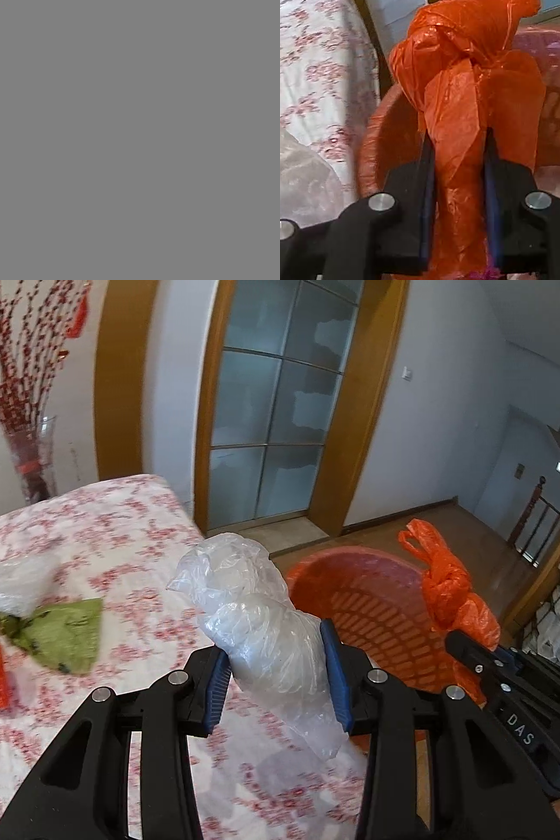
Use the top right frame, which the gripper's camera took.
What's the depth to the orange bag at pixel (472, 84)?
10.4 centimeters
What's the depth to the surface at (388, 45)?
111.8 centimeters
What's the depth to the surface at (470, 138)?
9.9 centimeters
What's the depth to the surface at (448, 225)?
9.7 centimeters
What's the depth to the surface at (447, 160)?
10.0 centimeters
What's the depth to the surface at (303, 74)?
34.2 centimeters
